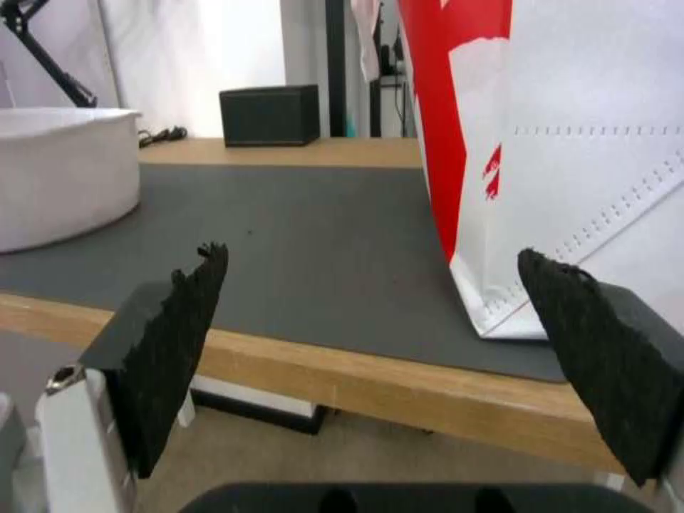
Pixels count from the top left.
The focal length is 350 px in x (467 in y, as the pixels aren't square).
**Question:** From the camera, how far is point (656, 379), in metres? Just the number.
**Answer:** 0.07

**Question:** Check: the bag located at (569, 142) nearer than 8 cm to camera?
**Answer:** nope

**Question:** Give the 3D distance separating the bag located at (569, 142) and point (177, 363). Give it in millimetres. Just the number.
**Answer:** 210

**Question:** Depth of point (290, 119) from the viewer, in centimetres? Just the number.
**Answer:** 77

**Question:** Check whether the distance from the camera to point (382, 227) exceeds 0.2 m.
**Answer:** yep

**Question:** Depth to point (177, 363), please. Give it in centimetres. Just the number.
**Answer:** 9

